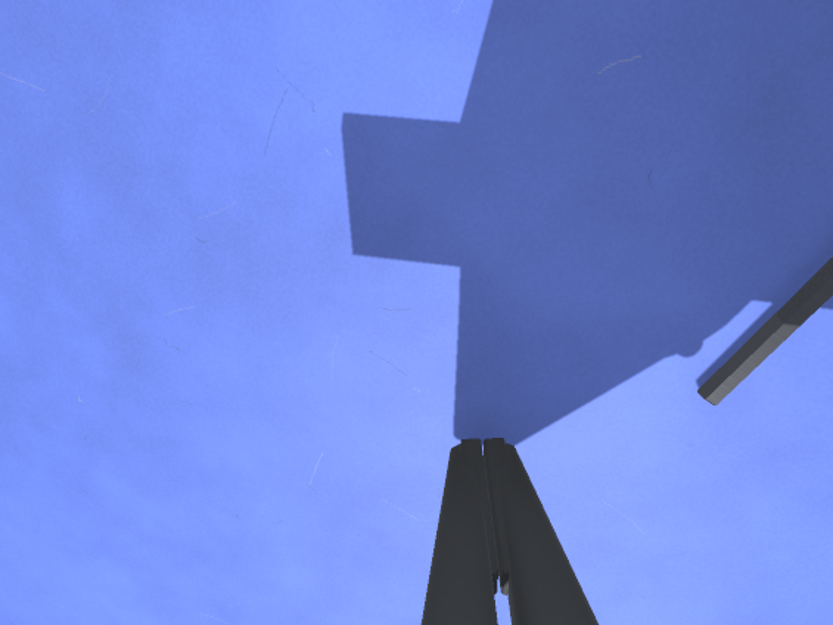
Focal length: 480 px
> Gripper-to-spot at pixel x=58, y=603 alignment offset, please.
left: 17.4 cm; down: 10.6 cm
> Gripper-to-driver bit alignment offset, please.
right: 6.6 cm; up: 4.9 cm
> Gripper-to-spot at pixel x=535, y=193 alignment offset, please.
right: 1.0 cm; up: 6.6 cm
> Tell me the distance from the viewpoint to the driver bit.
about 10.1 cm
> The spot at pixel x=58, y=603 — depth?
about 20.5 cm
> How far is it, along the gripper's heading, from the fingertips to the spot at pixel x=535, y=193?
about 0.9 cm
